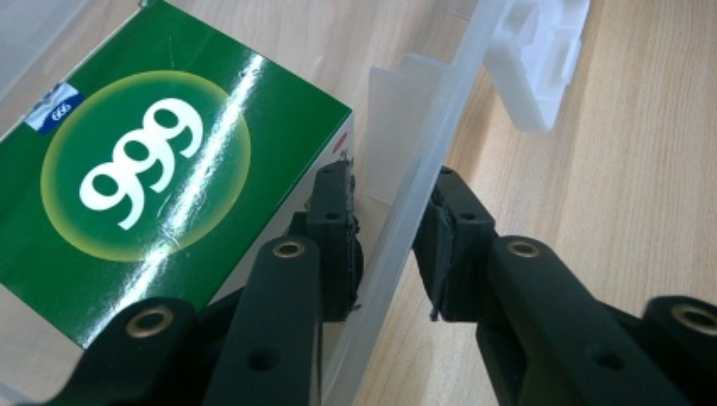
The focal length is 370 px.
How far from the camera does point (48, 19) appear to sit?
208 millimetres

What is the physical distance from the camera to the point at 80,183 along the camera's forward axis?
3.57 inches

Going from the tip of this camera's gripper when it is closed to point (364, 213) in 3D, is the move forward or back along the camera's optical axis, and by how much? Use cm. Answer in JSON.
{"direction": "forward", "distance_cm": 5.7}

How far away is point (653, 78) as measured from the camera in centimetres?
19.7

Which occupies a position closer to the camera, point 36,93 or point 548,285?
point 548,285

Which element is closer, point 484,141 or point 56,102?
point 56,102

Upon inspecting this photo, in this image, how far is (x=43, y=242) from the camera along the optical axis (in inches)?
3.40

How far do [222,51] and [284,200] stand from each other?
0.05 meters

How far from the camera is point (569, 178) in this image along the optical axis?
17.9 centimetres

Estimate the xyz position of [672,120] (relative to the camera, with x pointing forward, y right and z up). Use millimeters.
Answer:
(189, 164, 42)

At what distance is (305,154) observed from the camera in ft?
0.31

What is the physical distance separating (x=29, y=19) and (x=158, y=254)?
219 millimetres

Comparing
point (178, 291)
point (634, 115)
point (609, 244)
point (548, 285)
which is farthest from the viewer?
point (634, 115)

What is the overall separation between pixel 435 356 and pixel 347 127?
0.356ft

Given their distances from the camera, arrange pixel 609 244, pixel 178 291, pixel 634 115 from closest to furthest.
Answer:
pixel 178 291 < pixel 609 244 < pixel 634 115

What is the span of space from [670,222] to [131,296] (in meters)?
0.22

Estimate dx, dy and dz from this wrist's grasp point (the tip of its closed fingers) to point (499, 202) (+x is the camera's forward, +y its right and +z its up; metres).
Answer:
(0.063, 0.058, 0.007)

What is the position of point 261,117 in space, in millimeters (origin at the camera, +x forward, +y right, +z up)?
(97, -25, 22)

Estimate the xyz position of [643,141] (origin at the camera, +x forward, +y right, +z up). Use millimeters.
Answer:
(185, 147, 31)

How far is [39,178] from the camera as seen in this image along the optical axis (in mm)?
91

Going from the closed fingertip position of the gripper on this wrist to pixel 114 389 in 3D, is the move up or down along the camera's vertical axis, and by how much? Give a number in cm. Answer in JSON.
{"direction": "down", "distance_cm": 1.7}

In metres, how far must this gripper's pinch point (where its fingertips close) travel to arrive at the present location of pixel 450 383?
0.08

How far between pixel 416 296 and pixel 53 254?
5.03 inches

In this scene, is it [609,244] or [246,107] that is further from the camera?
[609,244]

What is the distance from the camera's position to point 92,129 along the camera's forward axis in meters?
0.10

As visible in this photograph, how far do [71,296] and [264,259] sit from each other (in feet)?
0.17

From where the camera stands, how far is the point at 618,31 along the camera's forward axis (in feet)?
0.68
